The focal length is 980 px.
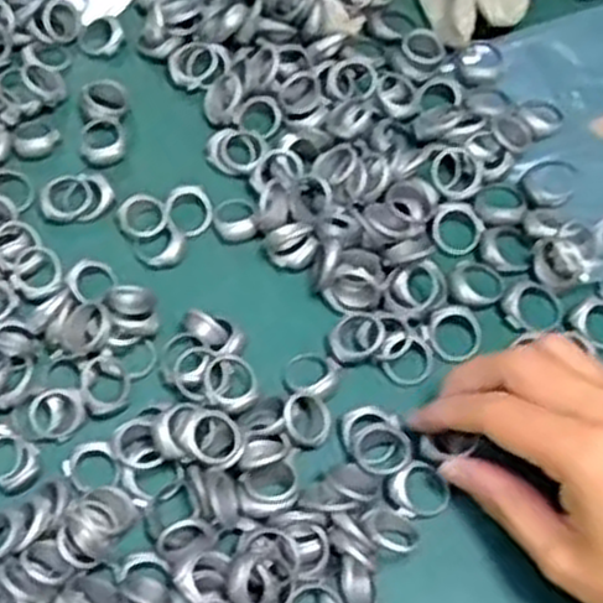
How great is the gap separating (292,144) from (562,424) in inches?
7.13

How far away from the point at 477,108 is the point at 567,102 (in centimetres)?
4.7

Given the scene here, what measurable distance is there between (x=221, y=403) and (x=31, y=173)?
15.0 cm

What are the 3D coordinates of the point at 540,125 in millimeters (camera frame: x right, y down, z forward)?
(108, -80, 470)

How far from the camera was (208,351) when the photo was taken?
15.77 inches

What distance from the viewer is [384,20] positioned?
1.647ft

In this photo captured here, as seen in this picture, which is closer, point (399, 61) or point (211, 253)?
point (211, 253)

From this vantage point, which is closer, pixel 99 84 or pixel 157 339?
pixel 157 339

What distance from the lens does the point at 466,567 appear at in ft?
1.22

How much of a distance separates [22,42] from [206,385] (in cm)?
21.6

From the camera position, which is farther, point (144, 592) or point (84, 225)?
point (84, 225)

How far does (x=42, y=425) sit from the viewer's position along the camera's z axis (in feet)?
1.26

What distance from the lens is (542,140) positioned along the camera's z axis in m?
0.47

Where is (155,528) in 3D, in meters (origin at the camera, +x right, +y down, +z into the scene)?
(-0.056, 0.088, 0.371)

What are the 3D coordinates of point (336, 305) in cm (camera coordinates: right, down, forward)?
(1.4, 0.2, 42.2)

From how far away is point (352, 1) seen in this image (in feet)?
1.66

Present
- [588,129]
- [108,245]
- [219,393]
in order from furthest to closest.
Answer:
[588,129] > [108,245] > [219,393]

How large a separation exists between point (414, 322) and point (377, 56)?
149 mm

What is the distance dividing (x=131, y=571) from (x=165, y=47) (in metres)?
0.26

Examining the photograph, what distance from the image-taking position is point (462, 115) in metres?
0.47

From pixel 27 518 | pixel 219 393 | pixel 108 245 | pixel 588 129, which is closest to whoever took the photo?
pixel 27 518

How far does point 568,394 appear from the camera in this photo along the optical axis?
35.1 centimetres

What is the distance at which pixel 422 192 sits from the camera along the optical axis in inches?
17.48
